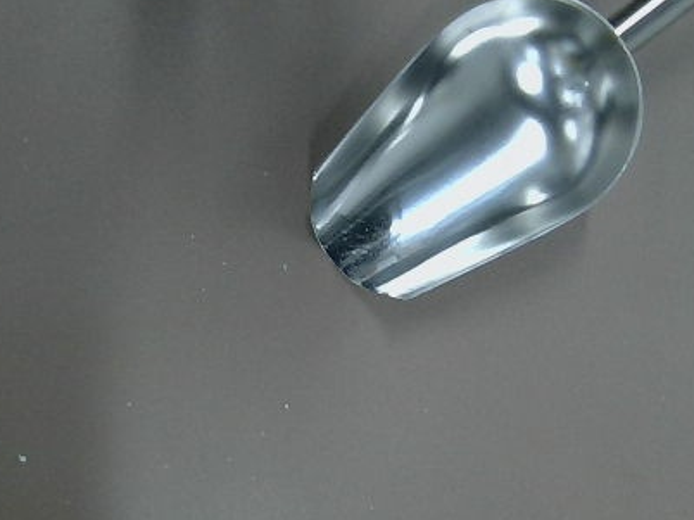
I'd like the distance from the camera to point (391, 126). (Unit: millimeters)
346 mm

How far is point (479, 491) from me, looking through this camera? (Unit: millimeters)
370 mm

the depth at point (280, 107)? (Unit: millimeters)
366 mm

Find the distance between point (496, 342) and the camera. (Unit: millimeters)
375 mm

